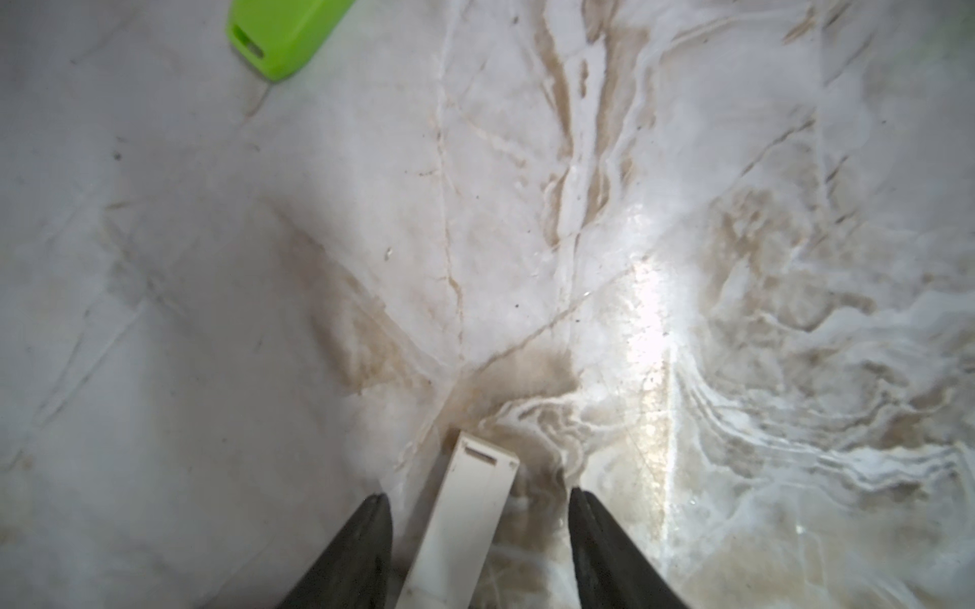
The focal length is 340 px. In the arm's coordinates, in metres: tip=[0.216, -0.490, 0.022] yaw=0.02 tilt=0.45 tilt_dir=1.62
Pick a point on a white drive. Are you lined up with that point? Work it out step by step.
White drive: pixel (463, 521)
Spot straight below the gripper: (483, 495)
Offset right in the picture: about -0.006 m
Offset up in the picture: about -0.007 m
Picture right, in the arm's axes = (cos(yaw), sin(yaw)) = (cos(0.02), sin(0.02)) = (1.000, 0.020)
Picture up, in the arm's axes = (-sin(yaw), cos(yaw)) = (-0.020, 1.000)
Move = offset right * picture right + offset up * picture up = -0.006 * (1.000, 0.020) + (-0.007) * (-0.020, 1.000) = (-0.006, -0.007) m
New position = tip + move = (0.216, -0.490) + (-0.006, -0.007) = (0.210, -0.497) m
Distance to move = sqrt((-0.006)^2 + (-0.007)^2) = 0.009 m
Lined up (within 0.02 m)? 0.009 < 0.02, so yes
